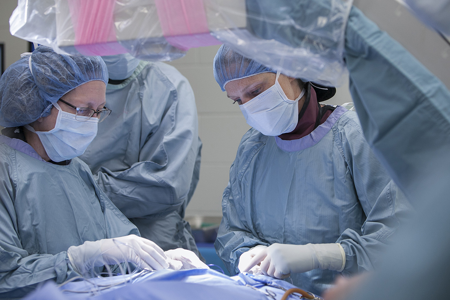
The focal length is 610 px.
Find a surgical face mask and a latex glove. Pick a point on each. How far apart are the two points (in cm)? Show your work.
Surgical face mask: at (67, 136), depth ~ 147.3 cm
Latex glove: at (117, 253), depth ~ 137.7 cm
Difference across the image ~ 30.1 cm
Depth difference = 147.3 - 137.7 = 9.6 cm
Straight-line distance = sqrt(difference across the image**2 + depth difference**2) = sqrt(30.1**2 + 9.6**2) = 31.6 cm
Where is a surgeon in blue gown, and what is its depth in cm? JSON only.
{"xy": [300, 183], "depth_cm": 148.7}
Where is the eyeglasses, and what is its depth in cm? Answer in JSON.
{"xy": [88, 112], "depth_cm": 149.9}
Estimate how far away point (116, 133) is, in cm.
181.9
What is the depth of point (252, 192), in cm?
157.3
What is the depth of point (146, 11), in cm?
110.3
